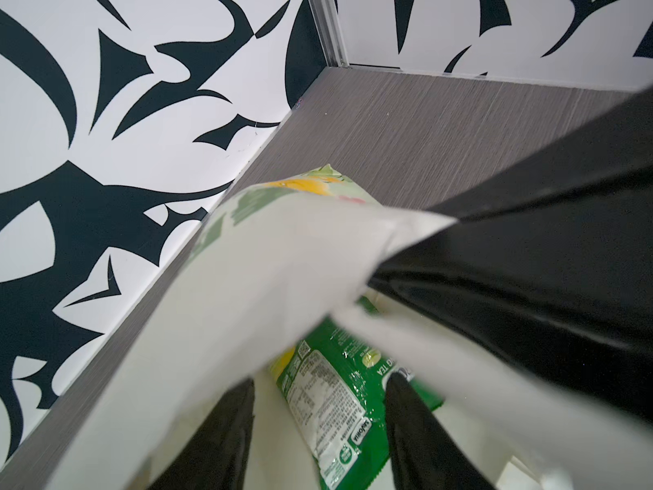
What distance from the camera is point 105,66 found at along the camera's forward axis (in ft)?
1.054

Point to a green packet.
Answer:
[334, 407]

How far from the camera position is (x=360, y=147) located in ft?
1.399

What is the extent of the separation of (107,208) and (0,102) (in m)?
0.143

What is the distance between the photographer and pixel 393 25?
488 mm

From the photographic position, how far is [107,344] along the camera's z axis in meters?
0.397

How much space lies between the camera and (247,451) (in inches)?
3.68

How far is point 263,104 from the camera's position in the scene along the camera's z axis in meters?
0.509

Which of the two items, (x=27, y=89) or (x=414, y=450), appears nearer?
(x=414, y=450)

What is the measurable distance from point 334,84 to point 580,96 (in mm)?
371

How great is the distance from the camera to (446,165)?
36.3 cm

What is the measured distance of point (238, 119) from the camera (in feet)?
1.585

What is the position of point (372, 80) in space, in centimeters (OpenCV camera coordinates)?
(8.3, -28.2, 49.3)

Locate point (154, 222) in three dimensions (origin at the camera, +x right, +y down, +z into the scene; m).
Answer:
(-0.278, -0.035, 0.431)

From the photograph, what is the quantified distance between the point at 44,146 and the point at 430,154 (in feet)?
1.580

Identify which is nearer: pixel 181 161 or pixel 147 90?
pixel 147 90

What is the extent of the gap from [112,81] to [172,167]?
0.124 meters

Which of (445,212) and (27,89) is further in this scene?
(27,89)
